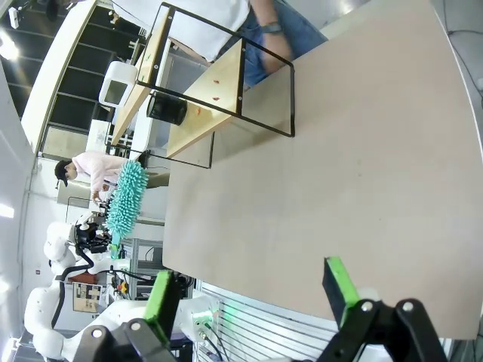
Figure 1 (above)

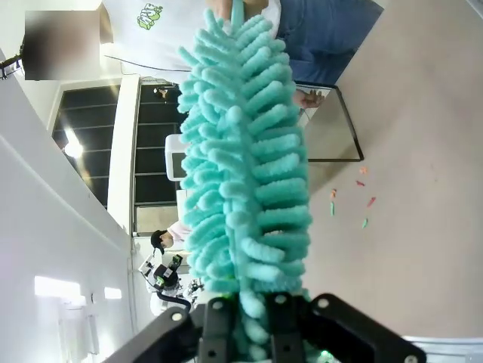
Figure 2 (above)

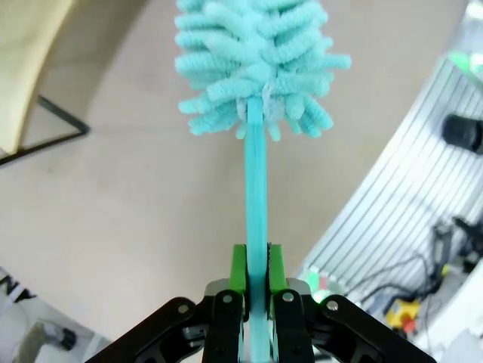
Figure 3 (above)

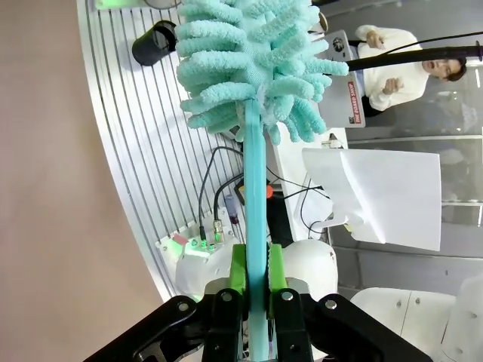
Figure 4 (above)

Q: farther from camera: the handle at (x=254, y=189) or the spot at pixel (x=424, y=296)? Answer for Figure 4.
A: The spot at pixel (x=424, y=296).
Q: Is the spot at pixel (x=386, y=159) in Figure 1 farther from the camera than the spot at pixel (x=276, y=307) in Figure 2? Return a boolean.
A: True
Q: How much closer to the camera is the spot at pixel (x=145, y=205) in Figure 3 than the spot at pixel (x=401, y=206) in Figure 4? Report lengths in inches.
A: 12.6 in.
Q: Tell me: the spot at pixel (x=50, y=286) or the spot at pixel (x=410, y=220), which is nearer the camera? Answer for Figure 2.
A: The spot at pixel (x=410, y=220).
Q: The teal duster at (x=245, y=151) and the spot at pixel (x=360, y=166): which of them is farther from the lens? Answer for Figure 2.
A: The spot at pixel (x=360, y=166).
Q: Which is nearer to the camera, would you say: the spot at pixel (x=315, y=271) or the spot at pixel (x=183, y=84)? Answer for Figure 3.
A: The spot at pixel (x=183, y=84).
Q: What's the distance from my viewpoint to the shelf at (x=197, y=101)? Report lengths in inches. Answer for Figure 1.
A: 18.8 in.
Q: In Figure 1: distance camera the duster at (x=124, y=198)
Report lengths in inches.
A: 33.9 in.
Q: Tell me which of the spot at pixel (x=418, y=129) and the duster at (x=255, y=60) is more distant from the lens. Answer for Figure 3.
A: The spot at pixel (x=418, y=129).
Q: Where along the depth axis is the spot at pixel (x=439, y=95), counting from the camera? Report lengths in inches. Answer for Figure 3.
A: 18.4 in.
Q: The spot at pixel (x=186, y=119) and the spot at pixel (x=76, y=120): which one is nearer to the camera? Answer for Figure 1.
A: The spot at pixel (x=186, y=119).
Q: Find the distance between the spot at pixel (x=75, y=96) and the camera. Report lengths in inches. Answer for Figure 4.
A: 14.1 in.
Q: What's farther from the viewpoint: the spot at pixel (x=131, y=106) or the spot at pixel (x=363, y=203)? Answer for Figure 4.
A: The spot at pixel (x=363, y=203).
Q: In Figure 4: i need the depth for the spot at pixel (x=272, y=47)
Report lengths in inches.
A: 4.5 in.
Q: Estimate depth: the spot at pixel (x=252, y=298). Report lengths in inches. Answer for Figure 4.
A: 4.7 in.
